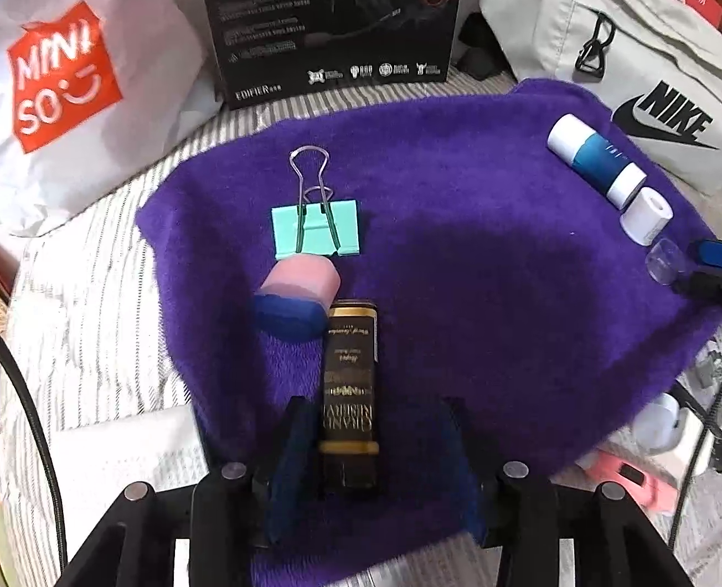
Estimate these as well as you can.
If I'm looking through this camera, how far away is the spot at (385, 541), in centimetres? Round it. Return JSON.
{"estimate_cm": 11}
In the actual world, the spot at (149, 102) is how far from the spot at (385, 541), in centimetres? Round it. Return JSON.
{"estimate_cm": 29}
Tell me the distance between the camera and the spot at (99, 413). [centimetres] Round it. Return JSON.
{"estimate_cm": 13}
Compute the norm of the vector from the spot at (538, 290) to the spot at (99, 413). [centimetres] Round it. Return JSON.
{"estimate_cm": 24}
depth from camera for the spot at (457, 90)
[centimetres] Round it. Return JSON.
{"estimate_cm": 28}
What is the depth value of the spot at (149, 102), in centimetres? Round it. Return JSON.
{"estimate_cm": 18}
